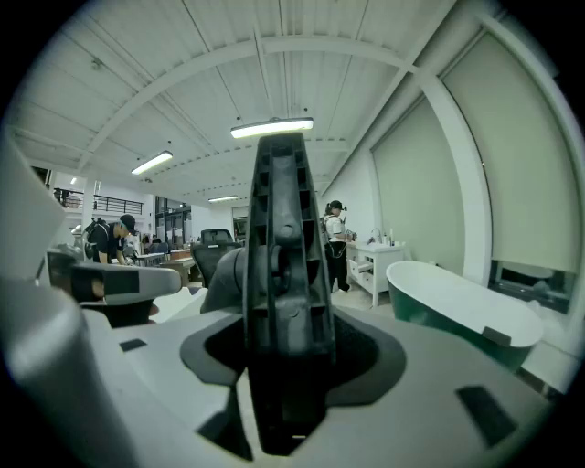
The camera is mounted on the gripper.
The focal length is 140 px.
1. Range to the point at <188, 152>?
2.19m
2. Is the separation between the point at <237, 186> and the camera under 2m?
nope
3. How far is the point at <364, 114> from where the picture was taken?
1.69m
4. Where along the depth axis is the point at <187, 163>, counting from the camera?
2.56m
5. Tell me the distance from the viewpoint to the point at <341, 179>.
3.63m
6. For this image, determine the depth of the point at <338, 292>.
2.15m
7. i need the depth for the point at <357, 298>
1.85m
